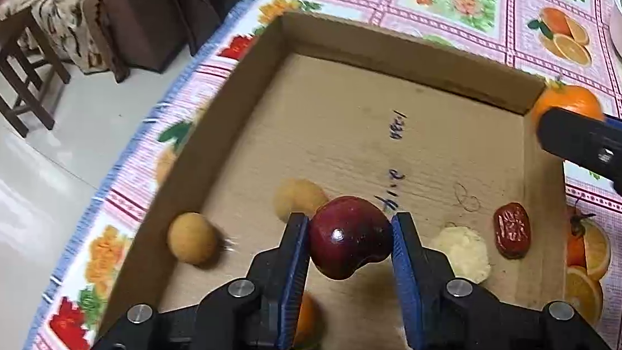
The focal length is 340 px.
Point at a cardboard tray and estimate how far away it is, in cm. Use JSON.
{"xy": [394, 59], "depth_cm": 24.1}
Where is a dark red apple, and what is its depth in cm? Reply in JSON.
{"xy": [350, 236], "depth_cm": 10.7}
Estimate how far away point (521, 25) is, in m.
0.305
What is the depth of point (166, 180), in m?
0.160
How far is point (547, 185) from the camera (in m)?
0.183
